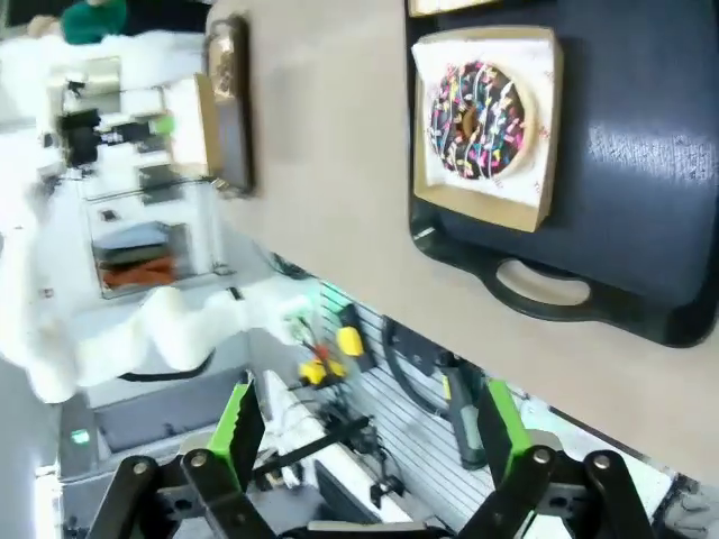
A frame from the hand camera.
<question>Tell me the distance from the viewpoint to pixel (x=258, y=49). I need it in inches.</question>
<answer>25.4 in.</answer>
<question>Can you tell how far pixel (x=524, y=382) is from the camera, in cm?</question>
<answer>Pixel (x=524, y=382) sits about 34.5 cm away.</answer>
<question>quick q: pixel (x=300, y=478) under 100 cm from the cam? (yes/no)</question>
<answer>no</answer>
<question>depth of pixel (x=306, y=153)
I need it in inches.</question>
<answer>I'd say 23.0 in.</answer>
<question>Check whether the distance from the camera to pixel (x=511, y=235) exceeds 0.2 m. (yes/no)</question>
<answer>yes</answer>
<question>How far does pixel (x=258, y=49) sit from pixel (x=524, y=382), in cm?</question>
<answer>I get 68.2 cm.</answer>
